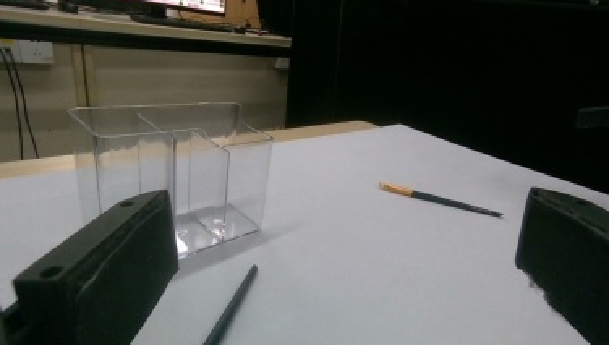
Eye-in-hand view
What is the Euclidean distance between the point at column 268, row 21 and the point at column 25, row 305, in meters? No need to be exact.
2.28

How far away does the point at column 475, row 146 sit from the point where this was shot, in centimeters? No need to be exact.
127

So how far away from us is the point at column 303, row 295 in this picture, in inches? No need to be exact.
10

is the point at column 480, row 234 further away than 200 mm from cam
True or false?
true

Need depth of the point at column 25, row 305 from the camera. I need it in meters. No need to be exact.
0.05

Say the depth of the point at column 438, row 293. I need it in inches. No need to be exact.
11

